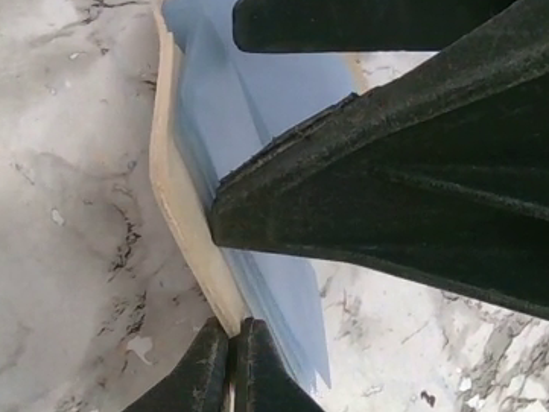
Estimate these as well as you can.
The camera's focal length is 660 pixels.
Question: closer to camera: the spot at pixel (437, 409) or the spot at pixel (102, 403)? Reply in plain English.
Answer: The closer one is the spot at pixel (102, 403).

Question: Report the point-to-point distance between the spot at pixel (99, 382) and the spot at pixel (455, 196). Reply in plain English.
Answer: About 113 mm.

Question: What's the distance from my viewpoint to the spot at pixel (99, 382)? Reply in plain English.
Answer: Estimated at 178 mm.

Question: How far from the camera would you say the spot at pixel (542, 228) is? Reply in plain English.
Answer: Roughly 126 mm.

